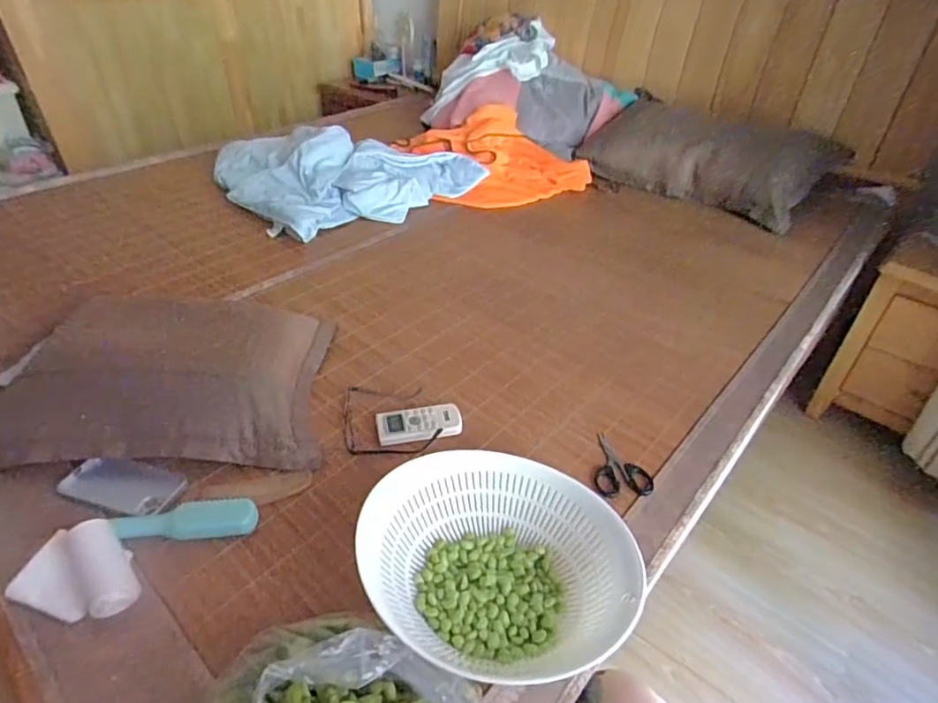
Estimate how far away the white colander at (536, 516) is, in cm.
58.5
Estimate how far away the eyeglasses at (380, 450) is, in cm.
83.0
